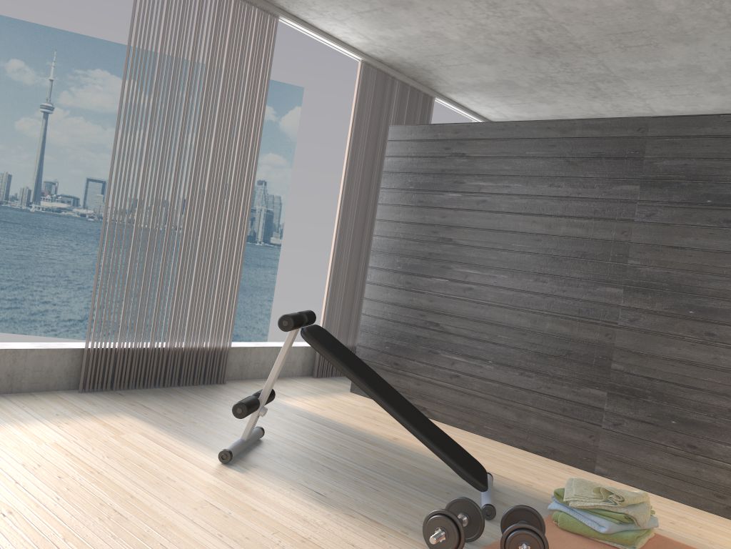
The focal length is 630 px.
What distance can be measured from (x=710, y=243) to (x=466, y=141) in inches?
69.6

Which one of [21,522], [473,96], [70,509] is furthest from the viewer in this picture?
[473,96]

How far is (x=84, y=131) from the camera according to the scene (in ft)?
101

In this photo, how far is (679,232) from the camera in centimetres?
358

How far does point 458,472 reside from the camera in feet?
9.48

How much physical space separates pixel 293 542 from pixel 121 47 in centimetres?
3331

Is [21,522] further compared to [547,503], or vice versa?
[547,503]

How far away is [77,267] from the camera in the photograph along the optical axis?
31.1 meters

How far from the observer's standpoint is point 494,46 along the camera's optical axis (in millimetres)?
4688

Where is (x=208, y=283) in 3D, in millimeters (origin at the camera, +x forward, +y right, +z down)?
(4470, -1106, 63)

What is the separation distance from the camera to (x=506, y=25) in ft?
14.0

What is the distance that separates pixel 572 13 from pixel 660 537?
9.90ft

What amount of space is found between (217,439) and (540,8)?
3201mm

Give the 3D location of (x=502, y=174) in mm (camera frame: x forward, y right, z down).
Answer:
(4332, 935, -681)

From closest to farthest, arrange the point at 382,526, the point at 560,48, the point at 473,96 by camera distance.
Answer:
the point at 382,526
the point at 560,48
the point at 473,96

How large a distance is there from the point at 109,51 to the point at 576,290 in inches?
1267

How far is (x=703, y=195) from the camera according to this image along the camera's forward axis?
3.51 metres

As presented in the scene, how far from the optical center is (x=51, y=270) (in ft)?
101

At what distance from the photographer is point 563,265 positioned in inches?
157

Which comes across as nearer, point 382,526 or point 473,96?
point 382,526

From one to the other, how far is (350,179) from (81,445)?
3.17 meters

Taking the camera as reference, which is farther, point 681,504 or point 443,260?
point 443,260

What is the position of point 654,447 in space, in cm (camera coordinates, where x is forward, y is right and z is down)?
(357, 163, 97)
